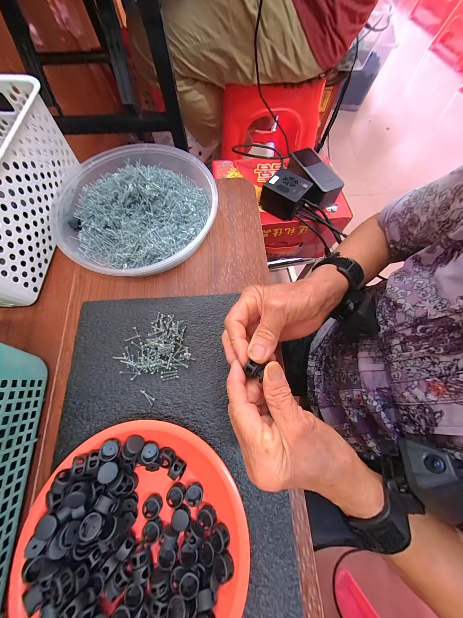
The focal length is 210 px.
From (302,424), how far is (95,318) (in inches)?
10.66

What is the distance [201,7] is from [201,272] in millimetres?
565

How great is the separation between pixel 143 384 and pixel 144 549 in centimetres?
14.4

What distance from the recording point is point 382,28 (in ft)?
2.440

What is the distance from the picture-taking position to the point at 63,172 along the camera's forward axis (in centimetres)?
31.8

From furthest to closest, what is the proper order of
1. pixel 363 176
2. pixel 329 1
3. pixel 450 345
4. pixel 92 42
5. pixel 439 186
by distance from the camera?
pixel 363 176, pixel 92 42, pixel 329 1, pixel 439 186, pixel 450 345

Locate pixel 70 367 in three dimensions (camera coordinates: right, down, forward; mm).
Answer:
(-198, 72, 254)

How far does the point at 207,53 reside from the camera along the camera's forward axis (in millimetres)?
472

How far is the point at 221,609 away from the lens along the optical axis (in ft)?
0.554

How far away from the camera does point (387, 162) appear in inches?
53.20

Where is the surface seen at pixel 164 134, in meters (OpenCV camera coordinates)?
(-0.154, -0.400, 0.473)

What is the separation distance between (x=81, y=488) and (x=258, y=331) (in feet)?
0.699

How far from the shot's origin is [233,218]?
34.6 centimetres

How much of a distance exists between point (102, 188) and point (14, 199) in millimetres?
102

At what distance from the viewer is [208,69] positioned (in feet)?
1.651

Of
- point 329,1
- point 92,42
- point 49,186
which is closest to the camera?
point 49,186

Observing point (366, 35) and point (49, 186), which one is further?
point (366, 35)

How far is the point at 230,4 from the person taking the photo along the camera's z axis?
0.412 meters

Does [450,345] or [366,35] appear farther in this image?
[366,35]

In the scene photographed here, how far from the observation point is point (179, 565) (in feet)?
0.609

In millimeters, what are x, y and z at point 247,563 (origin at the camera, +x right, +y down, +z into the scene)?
(13, 214, 173)

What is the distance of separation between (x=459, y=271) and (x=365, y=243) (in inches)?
4.07

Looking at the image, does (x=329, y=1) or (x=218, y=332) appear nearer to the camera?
(x=218, y=332)
